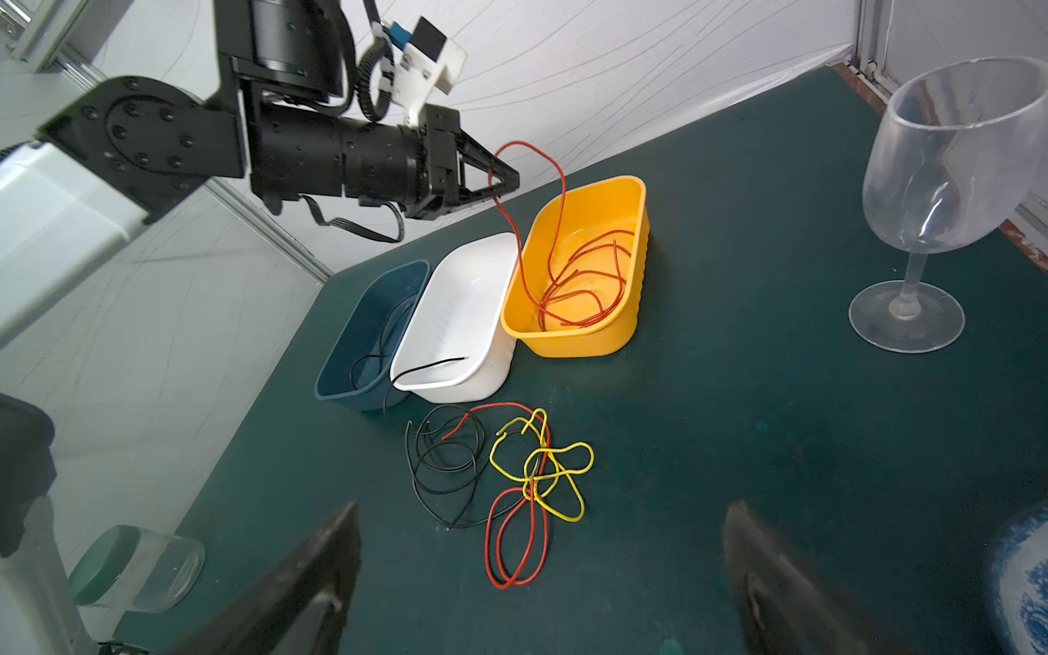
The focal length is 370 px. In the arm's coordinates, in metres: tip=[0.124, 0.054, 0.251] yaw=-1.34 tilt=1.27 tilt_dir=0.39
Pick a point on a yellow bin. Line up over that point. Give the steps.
Yellow bin: pixel (579, 340)
Going straight down, the gripper lands at: (699, 625)
Offset right in the image ≈ -0.047 m
Offset up in the image ≈ 0.221 m
Image right, in the arm's axes = (cos(yaw), sin(yaw)) = (cos(-1.34), sin(-1.34)) = (0.229, -0.973)
Image up, in the arm's axes = (-sin(yaw), cos(yaw)) = (0.973, 0.229)
Move = offset right × image right + offset up × image up = -0.047 × (0.229, -0.973) + 0.221 × (0.973, 0.229) = (0.204, 0.096) m
New position = tip + move = (0.124, 0.054) + (0.204, 0.096) = (0.328, 0.150) m
Distance to move = √(0.204² + 0.096²) = 0.225 m
Lined up already (within 0.02 m)? 0.225 ≥ 0.02, so no
